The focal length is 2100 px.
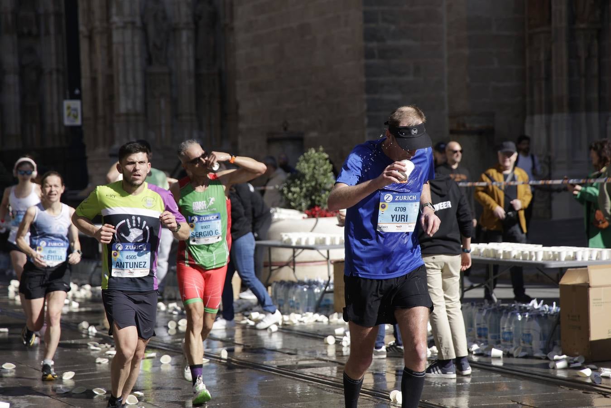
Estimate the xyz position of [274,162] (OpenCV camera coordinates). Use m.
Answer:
(-0.47, -0.63, 31.73)

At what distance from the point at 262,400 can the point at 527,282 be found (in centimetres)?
1220

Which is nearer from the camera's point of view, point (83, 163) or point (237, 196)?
point (237, 196)

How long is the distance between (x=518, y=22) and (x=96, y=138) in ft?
98.4

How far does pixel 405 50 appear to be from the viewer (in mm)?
36971

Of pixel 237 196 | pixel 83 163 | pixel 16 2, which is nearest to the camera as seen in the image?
pixel 237 196

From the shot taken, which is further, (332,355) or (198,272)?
(332,355)

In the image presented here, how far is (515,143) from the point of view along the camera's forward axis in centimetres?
3885

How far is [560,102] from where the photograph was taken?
3756 cm

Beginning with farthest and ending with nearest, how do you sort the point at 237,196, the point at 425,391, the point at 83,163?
the point at 83,163 > the point at 237,196 > the point at 425,391

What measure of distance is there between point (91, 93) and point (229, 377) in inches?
2028

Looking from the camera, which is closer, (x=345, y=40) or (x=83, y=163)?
(x=345, y=40)

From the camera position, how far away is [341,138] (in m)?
38.4

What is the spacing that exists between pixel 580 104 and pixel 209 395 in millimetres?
24225

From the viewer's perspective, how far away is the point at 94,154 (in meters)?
66.4

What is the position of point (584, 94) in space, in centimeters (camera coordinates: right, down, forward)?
(497, -196, 3750)

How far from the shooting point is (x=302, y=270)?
26.3 metres

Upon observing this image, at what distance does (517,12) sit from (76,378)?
23.3 meters

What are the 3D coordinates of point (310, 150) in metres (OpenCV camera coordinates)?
(0.06, -0.72, 28.13)

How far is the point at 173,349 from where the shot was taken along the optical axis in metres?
19.3

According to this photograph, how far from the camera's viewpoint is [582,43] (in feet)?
122

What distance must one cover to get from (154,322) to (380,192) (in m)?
2.68

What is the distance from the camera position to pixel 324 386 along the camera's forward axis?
1543cm
